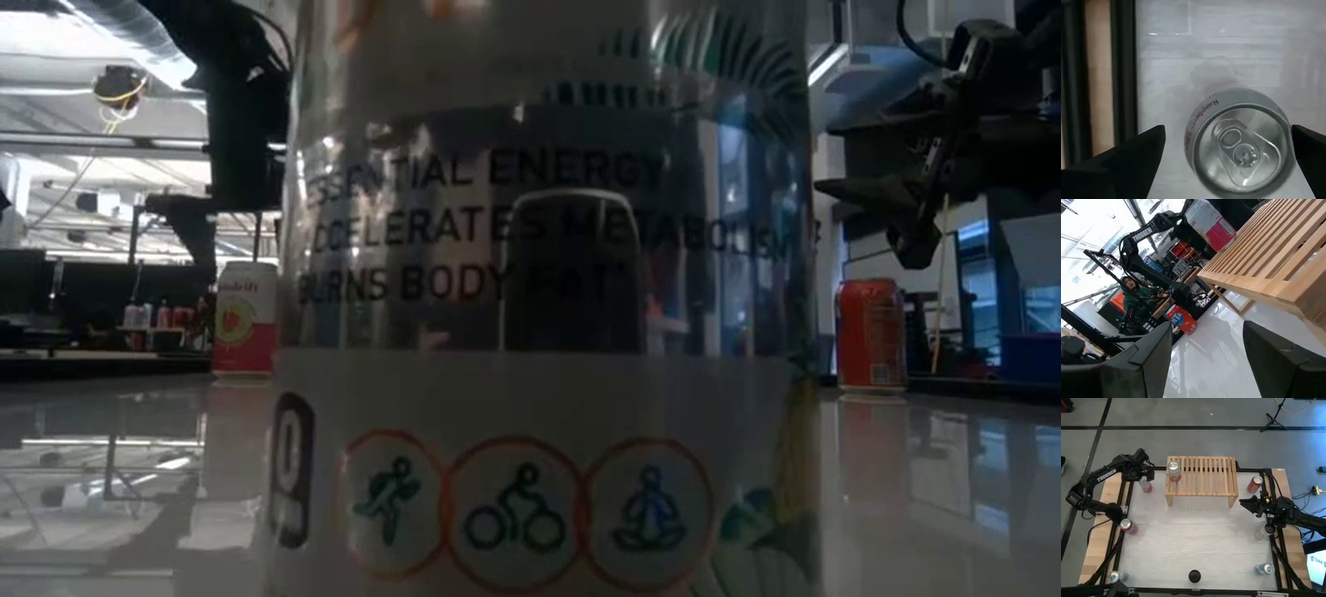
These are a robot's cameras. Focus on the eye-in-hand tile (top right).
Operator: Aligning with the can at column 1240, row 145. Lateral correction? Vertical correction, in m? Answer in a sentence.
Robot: The alignment correction needed for the can at column 1240, row 145 in the gripper's frame is 0.008 m right and 0.004 m down.
